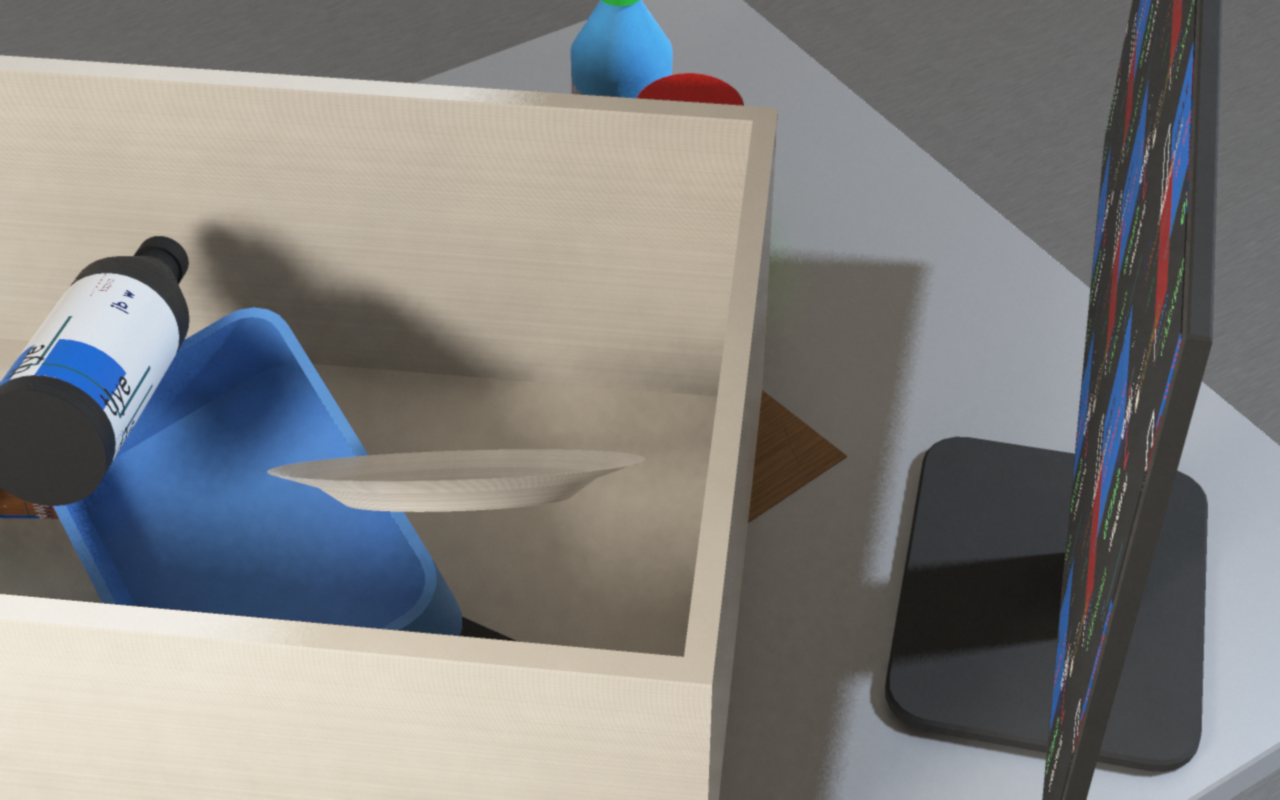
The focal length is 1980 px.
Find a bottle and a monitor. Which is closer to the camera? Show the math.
Bottle: at (91, 373), depth ≈ 98.3 cm
Monitor: at (1122, 479), depth ≈ 74.7 cm
Depths: 74.7 < 98.3
Closer to the camera: monitor
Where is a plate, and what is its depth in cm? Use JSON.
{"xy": [457, 469], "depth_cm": 105.3}
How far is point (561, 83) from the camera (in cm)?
149.2
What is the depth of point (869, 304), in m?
1.32
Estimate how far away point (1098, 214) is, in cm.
118.3
